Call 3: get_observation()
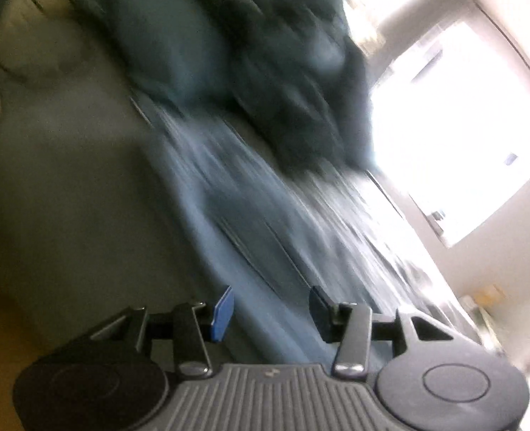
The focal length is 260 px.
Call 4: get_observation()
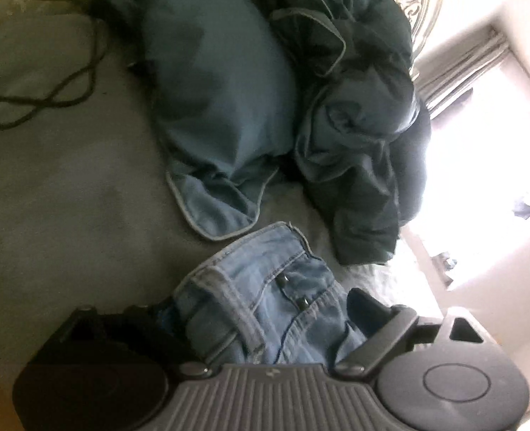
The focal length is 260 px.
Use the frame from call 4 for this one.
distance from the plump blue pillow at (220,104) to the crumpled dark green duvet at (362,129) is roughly 22.7 centimetres
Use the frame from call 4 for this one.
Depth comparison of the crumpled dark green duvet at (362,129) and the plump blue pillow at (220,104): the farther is the crumpled dark green duvet.
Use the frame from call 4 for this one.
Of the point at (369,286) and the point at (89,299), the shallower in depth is the point at (89,299).
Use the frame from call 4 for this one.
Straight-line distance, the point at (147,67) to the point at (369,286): 48.8 centimetres.
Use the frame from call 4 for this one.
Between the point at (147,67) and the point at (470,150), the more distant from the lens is the point at (470,150).
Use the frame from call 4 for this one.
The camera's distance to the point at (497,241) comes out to 194.4 centimetres.
